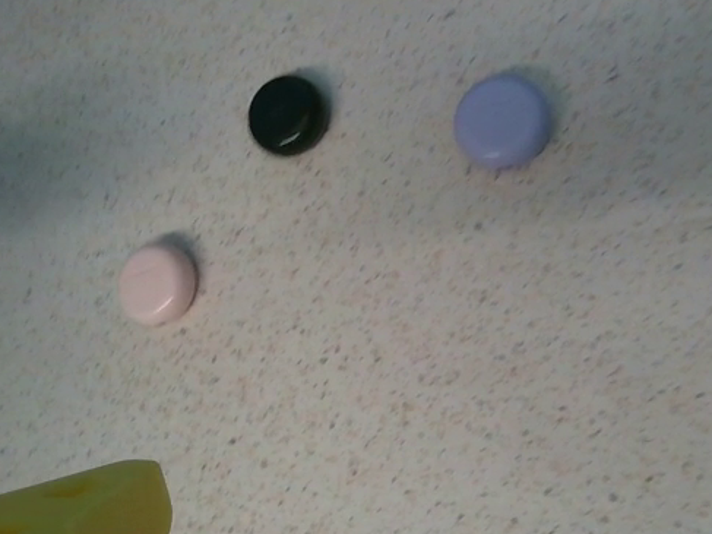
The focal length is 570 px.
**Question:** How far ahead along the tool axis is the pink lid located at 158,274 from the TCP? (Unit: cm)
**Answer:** Estimated 23.7 centimetres.

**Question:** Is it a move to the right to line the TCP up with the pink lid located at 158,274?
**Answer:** No

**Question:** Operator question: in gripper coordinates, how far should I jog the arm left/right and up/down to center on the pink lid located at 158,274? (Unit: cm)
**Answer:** The gripper should go 17.2 centimetres left and 7.7 centimetres down.

